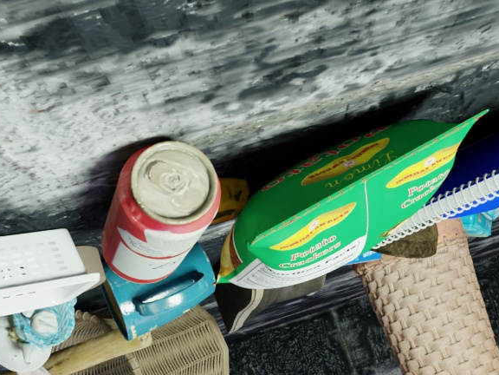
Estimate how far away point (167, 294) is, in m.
0.766
